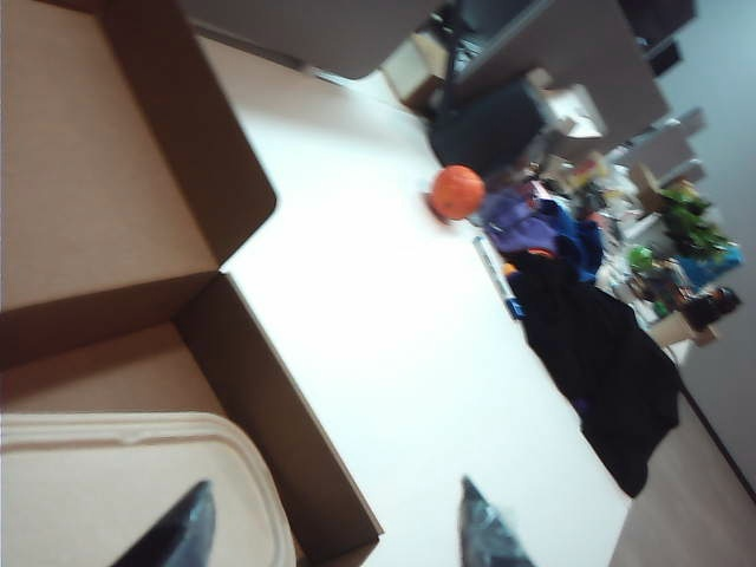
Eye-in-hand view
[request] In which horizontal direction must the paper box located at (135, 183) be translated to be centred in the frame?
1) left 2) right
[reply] 2) right
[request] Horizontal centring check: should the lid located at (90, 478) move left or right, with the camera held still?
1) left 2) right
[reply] 2) right
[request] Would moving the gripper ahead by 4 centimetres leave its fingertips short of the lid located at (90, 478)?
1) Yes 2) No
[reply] 1) Yes
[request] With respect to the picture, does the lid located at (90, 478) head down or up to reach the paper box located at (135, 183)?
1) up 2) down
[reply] 1) up
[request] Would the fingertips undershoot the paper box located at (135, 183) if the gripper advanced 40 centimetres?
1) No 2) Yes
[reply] 1) No
